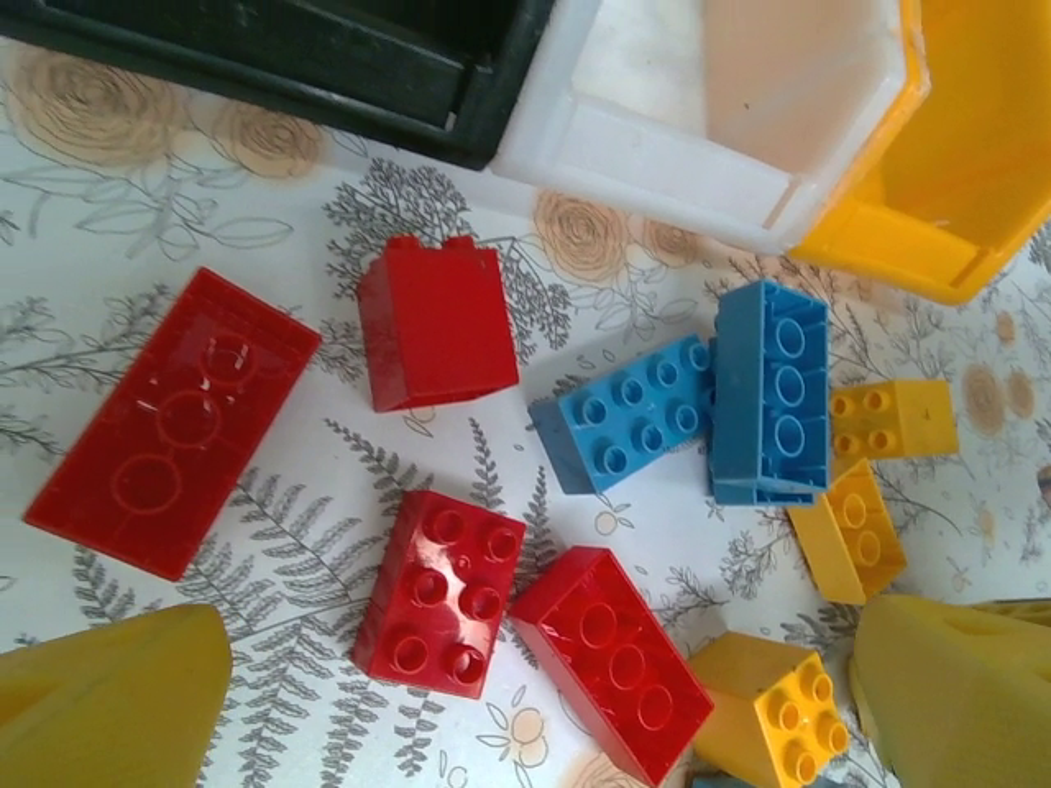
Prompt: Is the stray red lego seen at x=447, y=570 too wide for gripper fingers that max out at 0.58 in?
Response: Yes

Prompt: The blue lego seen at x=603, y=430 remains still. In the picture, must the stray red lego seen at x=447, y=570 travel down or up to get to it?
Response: up

